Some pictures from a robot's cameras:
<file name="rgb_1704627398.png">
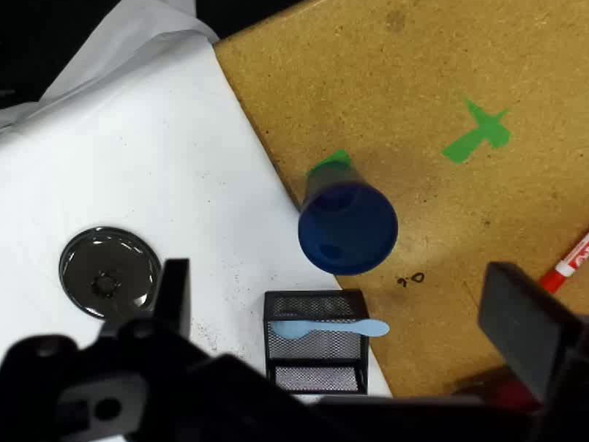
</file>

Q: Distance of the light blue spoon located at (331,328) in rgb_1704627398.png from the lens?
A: 59.8cm
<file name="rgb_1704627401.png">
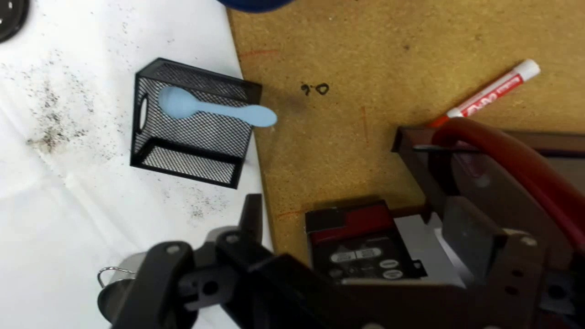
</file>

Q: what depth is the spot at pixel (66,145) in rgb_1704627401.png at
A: 39.2cm
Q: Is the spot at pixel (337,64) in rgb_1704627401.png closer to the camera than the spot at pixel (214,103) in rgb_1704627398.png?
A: yep
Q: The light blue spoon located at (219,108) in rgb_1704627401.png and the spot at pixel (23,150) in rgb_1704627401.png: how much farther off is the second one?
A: 6.9cm
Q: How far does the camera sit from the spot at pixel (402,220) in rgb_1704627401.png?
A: 40.0cm
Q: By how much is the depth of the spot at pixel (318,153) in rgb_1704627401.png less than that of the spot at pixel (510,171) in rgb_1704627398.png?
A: 18.1cm
